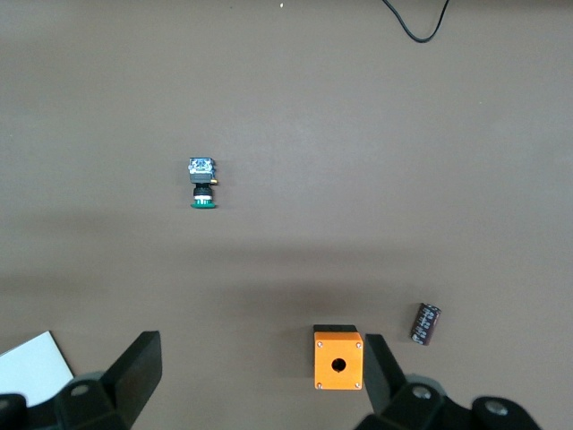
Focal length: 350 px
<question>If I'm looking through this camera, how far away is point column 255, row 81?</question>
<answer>About 55.3 centimetres.</answer>
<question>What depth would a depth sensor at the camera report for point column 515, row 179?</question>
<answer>55.9 centimetres from the camera.</answer>
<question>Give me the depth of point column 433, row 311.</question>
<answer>Looks like 55.3 centimetres.</answer>
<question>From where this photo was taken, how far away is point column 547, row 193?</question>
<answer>Estimated at 56.0 centimetres.</answer>
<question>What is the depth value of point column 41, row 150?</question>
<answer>56.7 centimetres or so.</answer>
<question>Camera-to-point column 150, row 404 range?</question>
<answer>Roughly 59.8 centimetres from the viewpoint.</answer>
